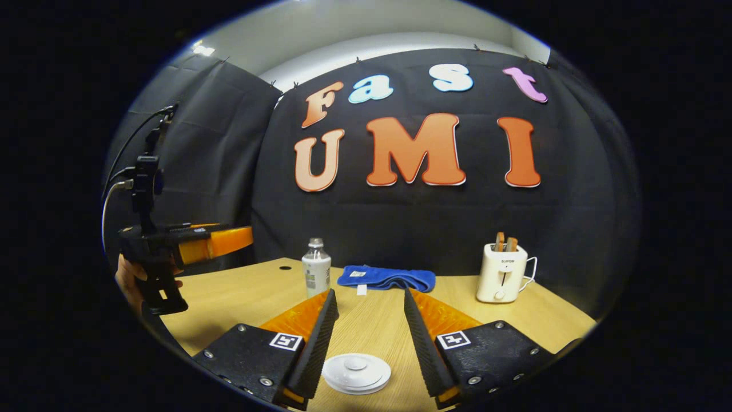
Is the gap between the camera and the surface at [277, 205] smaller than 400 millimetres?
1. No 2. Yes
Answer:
1
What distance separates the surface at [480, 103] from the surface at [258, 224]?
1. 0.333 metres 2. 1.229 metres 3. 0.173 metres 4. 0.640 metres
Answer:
2
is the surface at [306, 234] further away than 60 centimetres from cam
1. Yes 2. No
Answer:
1
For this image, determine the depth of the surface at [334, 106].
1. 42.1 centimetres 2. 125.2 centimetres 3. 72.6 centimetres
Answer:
3
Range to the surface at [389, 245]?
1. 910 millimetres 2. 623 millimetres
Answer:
2
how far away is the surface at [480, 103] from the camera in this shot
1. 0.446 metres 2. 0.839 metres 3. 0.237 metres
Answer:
1
